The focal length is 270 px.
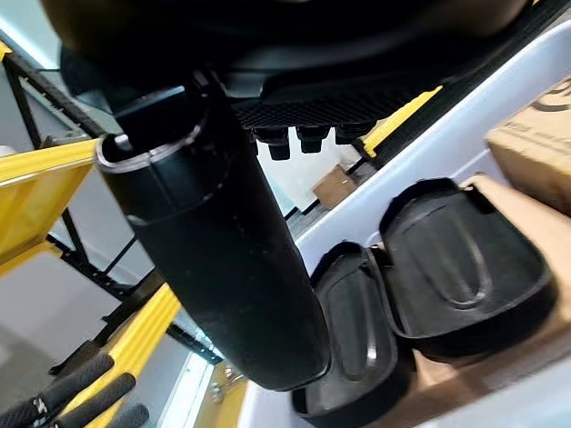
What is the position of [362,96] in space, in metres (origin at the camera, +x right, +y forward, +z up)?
(0.019, 0.070, 0.030)

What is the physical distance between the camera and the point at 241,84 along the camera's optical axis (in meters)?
0.062

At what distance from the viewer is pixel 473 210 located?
304 millimetres

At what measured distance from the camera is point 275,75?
0.202 ft

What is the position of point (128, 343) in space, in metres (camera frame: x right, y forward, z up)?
(-0.267, 0.458, -0.221)

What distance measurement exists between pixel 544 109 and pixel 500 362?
0.270 m

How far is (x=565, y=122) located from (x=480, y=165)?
0.461 ft

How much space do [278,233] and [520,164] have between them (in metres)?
0.346

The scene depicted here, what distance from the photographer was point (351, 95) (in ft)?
0.228

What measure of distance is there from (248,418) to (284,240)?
0.812 feet

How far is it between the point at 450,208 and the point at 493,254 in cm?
10.1

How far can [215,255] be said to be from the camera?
2.52 inches

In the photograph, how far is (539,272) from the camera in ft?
0.665

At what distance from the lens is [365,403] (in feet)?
0.687

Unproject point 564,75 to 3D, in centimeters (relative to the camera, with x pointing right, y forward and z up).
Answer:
(36.6, 35.9, 18.1)

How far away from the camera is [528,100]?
1.243 feet

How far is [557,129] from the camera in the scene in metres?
0.263

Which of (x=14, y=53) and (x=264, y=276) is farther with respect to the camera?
(x=14, y=53)

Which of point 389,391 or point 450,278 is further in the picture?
point 450,278

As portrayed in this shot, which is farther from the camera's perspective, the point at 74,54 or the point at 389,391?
the point at 389,391

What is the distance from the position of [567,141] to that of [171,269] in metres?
0.341

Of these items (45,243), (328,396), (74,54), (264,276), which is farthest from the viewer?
(45,243)

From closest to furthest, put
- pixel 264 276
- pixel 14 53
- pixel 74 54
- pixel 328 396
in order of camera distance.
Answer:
pixel 74 54
pixel 264 276
pixel 328 396
pixel 14 53
